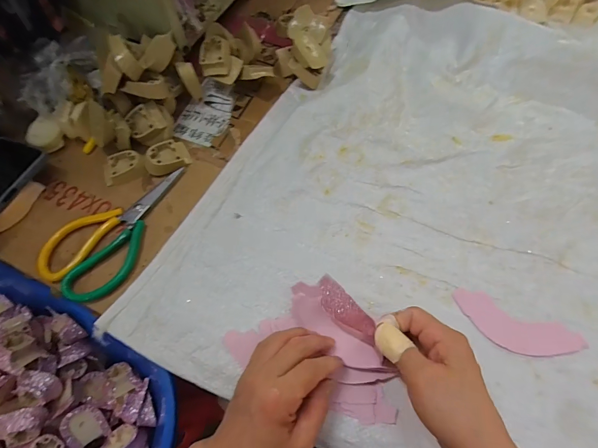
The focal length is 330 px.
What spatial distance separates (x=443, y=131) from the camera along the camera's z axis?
1.481 feet

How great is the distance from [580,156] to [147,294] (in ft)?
1.827

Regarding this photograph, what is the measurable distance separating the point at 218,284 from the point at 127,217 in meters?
0.141

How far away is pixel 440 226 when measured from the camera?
15.71 inches

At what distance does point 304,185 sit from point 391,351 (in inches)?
9.00

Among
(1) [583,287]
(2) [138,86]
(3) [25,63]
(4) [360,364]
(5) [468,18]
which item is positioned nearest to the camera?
(4) [360,364]

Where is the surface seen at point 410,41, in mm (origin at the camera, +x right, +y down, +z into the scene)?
(174, -285, 521)

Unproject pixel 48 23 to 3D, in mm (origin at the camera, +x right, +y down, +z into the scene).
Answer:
(-341, -274, 456)

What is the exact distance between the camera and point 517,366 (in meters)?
0.330

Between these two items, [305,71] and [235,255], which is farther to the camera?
[305,71]

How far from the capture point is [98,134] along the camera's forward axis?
1.402ft

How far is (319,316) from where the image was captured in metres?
0.344

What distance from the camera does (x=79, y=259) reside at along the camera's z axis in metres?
0.379

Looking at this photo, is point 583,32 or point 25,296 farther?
point 583,32

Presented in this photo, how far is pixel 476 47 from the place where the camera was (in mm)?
497

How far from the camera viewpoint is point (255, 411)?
0.841ft

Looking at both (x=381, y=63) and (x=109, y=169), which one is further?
(x=381, y=63)

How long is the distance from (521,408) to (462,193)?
23.4 cm

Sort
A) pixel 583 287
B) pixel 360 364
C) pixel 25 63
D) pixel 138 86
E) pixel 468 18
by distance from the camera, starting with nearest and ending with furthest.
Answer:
pixel 360 364, pixel 583 287, pixel 138 86, pixel 25 63, pixel 468 18

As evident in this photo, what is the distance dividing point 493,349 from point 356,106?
13.34 inches

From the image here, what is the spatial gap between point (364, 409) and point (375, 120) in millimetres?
352

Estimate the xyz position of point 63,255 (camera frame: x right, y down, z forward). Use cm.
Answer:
(-27.6, 3.7, 39.1)

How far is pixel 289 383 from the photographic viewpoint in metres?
0.263
